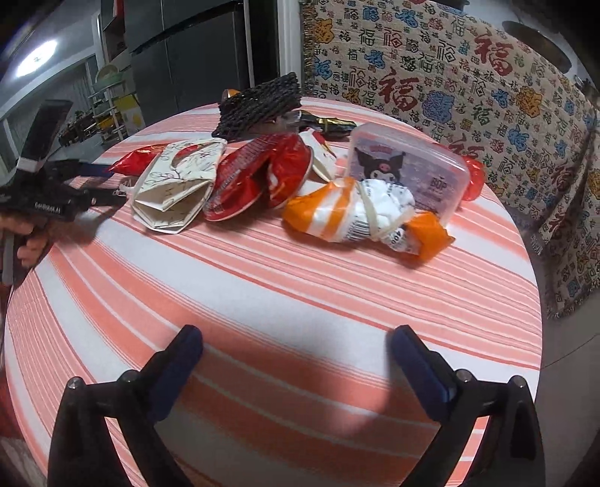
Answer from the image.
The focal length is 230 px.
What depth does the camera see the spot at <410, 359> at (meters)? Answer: The camera is 0.090 meters from the spot at <410, 359>.
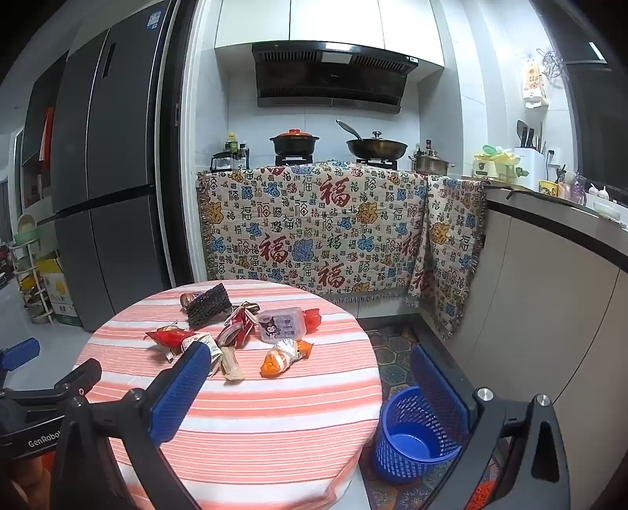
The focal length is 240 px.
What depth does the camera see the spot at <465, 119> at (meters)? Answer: The camera is 0.859 meters from the spot at <465, 119>.
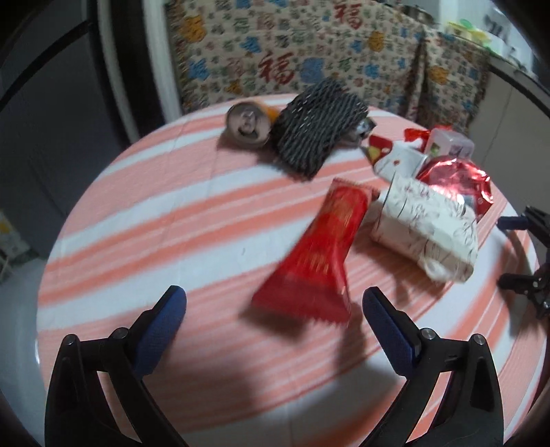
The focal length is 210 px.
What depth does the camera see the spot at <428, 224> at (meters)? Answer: The camera is 0.107 meters from the spot at <428, 224>.
